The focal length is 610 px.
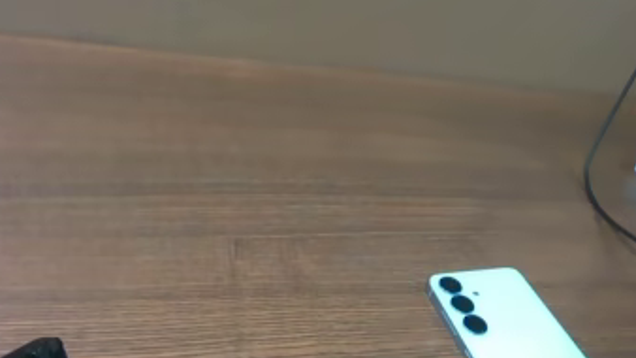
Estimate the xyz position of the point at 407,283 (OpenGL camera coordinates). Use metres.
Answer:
(0.056, -0.064, -0.377)

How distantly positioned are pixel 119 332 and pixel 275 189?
0.518ft

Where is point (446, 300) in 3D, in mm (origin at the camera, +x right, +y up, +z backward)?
(77, -72, -360)

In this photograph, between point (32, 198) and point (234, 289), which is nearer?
point (234, 289)

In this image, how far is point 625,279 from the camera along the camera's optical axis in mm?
415

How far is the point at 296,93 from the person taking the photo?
1.895 feet

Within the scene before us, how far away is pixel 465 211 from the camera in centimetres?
45.3

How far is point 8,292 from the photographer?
32.3cm

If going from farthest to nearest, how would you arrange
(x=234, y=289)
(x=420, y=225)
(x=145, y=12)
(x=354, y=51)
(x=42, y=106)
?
(x=354, y=51)
(x=145, y=12)
(x=42, y=106)
(x=420, y=225)
(x=234, y=289)

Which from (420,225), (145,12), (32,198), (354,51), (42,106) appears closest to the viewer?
(32,198)

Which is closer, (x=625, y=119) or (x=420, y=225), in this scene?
(x=420, y=225)

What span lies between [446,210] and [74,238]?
0.251m

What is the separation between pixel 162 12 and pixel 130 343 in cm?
37.1

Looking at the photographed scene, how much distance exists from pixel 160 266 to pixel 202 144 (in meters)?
0.138

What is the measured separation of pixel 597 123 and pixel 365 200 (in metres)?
0.350

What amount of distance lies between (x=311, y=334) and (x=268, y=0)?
0.373 m

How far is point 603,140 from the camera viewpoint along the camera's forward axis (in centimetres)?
61.2

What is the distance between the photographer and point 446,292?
1.198 feet

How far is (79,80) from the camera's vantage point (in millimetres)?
524

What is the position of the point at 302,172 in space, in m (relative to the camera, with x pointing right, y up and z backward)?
(-0.011, 0.005, -0.461)

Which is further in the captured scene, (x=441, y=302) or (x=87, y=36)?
(x=87, y=36)

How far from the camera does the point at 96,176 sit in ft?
1.367

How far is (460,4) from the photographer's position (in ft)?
2.074
